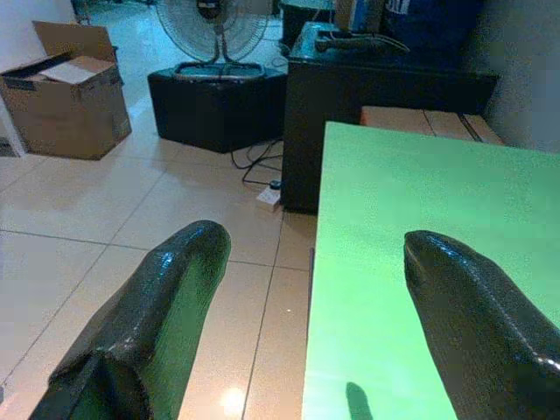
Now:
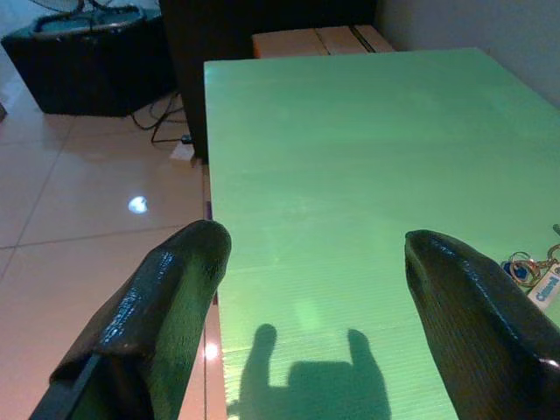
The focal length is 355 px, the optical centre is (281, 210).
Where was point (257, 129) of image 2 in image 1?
[369, 189]
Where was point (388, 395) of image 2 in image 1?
out of view
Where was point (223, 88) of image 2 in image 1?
[340, 147]
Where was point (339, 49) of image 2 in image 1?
[445, 132]
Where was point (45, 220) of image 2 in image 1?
[137, 228]
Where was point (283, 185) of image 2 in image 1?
[390, 246]
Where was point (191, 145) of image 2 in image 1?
[278, 191]
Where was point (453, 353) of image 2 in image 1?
on the gripper
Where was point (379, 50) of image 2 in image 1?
[486, 140]
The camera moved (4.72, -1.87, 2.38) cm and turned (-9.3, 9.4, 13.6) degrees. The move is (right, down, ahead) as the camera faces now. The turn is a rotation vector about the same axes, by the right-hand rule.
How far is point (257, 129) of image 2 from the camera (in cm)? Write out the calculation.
Match in image 1: (369, 189)
Lens distortion: small
Without the rotation = (369, 189) rotated by (9.3, -9.4, -13.6) degrees = (297, 118)
Parallax in x = 297 − 257 = 40 px
Pixels from centre = 297 − 281 = 16 px
Depth = (focal length × move right − pixels from centre × move ahead) / parallax = (355 × 4.72 − 16 × 2.38) / 40 = (1675.6 − 38.08) / 40 = 1637.52 / 40 = 40.9 cm
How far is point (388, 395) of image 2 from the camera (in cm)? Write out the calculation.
Match in image 1: out of view, so can't triangulate
Estimated depth ≈ 22.5 cm
